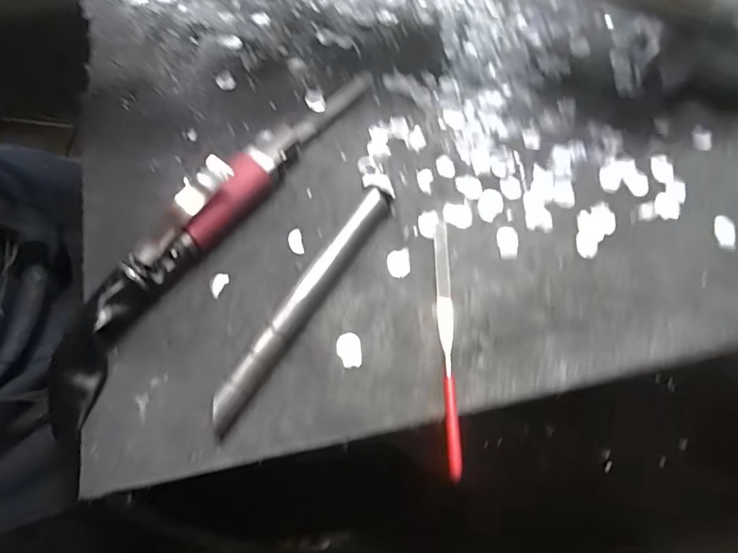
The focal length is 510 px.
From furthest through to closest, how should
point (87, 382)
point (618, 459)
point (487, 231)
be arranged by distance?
1. point (618, 459)
2. point (487, 231)
3. point (87, 382)

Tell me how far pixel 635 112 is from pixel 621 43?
0.093 meters

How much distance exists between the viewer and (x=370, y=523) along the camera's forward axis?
3.465ft

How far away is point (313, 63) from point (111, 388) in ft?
1.033

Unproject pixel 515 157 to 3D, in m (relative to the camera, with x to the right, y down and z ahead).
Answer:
(0.117, -0.095, 0.408)

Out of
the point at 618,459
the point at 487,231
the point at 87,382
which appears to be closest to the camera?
the point at 87,382

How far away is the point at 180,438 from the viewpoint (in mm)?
308

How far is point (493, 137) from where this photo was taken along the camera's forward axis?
0.417 meters

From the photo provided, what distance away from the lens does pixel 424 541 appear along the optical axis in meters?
1.024

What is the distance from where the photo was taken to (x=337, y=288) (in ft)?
1.161

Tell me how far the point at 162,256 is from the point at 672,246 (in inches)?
14.08

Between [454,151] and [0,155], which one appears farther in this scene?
[0,155]

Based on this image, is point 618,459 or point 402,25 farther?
point 618,459

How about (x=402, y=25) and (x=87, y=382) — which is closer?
(x=87, y=382)

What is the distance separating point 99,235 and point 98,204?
2.6cm

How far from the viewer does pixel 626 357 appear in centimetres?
33.0

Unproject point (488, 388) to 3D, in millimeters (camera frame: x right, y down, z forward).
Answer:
(76, 71, 325)

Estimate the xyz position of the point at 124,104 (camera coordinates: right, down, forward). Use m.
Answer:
(-0.206, -0.145, 0.431)

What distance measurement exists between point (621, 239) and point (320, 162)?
233mm

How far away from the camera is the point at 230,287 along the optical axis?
13.99 inches

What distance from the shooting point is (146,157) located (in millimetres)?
409

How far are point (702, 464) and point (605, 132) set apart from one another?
3.110 ft

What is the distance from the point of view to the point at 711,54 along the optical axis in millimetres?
420
